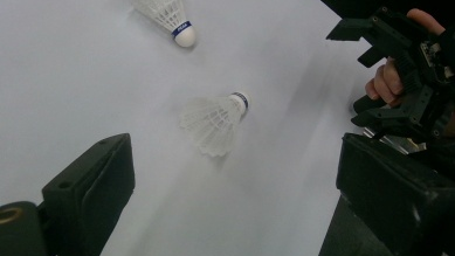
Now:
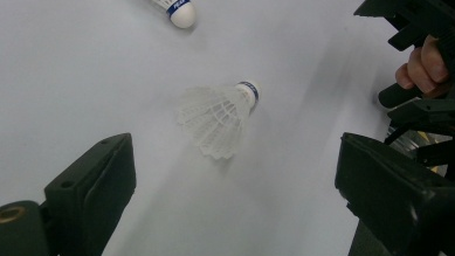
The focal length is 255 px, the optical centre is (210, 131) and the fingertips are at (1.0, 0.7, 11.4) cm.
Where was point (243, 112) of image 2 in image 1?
[234, 118]
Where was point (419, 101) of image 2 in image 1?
[375, 109]
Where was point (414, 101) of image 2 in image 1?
[371, 109]
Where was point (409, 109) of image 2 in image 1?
[366, 116]
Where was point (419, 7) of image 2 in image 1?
[377, 34]
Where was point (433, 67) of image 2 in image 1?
[392, 82]
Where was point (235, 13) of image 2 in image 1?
[230, 33]
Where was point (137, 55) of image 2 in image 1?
[146, 70]
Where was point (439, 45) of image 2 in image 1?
[395, 64]
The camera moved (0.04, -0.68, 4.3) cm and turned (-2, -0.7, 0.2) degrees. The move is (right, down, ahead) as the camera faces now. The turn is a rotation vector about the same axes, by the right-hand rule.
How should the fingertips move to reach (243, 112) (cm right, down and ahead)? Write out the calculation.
Same point in image 1: (234, 118)
Lens distortion: small
Without the rotation = (234, 118) rotated by (2, 0.7, -0.2) degrees = (237, 109)
Parallax in x = 237 - 243 = -6 px, too small to triangulate
Depth ≈ 23.1 cm
Right of the camera ≈ 2.9 cm
Down from the camera ≈ -1.6 cm
From the fingertips = (right, down, depth) - fingertips = (2.9, -1.6, 23.1) - (1.0, 0.7, 11.4) = (1.9, -2.3, 11.7) cm
Would closing now pinch that exact spot? no
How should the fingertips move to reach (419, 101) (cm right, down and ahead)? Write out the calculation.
Same point in image 1: (375, 109)
Lens distortion: small
Without the rotation = (375, 109) rotated by (2, 0.7, -0.2) degrees = (380, 99)
Parallax in x = 380 - 419 = -39 px
Pixels from centre = 380 - 210 = 170 px
Depth = (focal length * move right - pixels from centre * move ahead) / parallax = (255 * 0.04 - 170 * 4.3) / (-39) = (10.2 - 731) / (-39) = -720.8 / (-39) = 18.5 cm
Right of the camera = (x - centre x) * depth / focal length = (419 - 210) * 18.5 / 255 = 15.2 cm
Down from the camera = (y - centre y) * depth / focal length = (101 - 131) * 18.5 / 255 = -2.2 cm
From the fingertips = (right, down, depth) - fingertips = (15.2, -2.2, 18.5) - (1.0, 0.7, 11.4) = (14.2, -2.9, 7.1) cm
Would closing now pinch that exact spot? no
